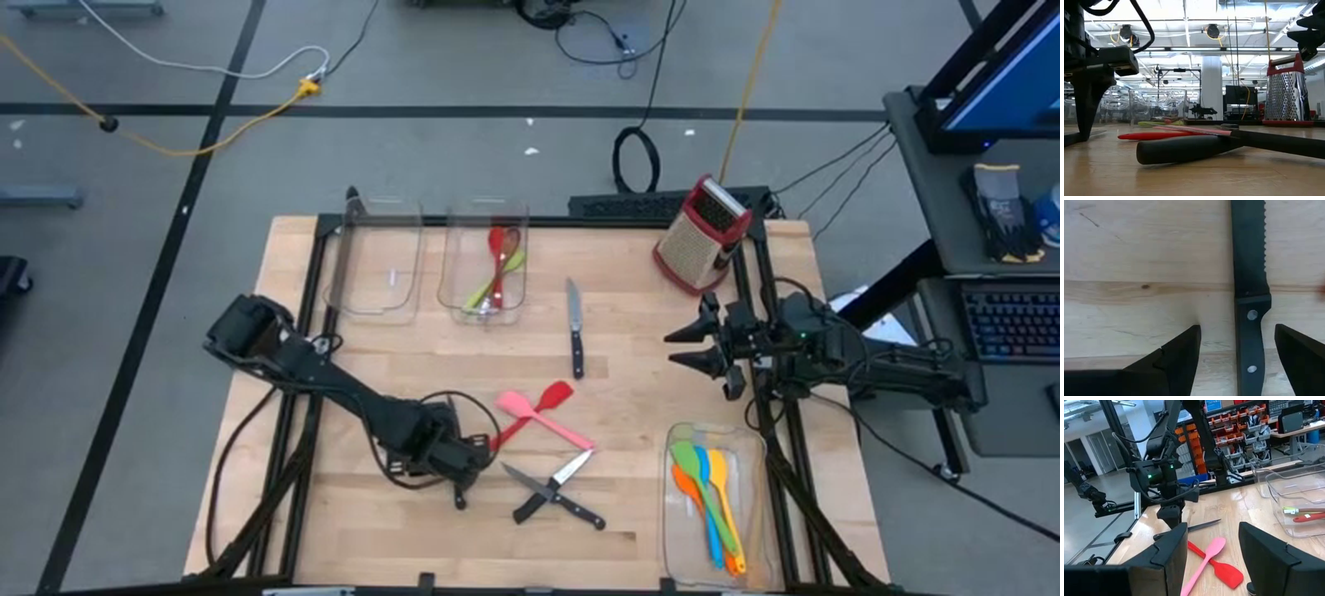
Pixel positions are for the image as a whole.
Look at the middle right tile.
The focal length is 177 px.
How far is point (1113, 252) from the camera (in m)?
0.08
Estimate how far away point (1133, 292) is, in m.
0.09
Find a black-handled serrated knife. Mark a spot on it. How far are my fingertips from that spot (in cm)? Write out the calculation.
Where the fingertips would meet: pixel (1235, 330), depth ≈ 11.0 cm
Black-handled serrated knife: pixel (1249, 309), depth ≈ 9.3 cm
Forward = object depth - fingertip depth = 9.3 - 11.0 = -1.7 cm
Right of the fingertips ≈ 0.6 cm
Down from the fingertips ≈ -1.4 cm
Straight-line distance = √(forward² + right² + down²) = √((-1.7)² + 0.6² + (-1.4)²) = 2.3 cm
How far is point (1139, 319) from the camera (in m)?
0.09
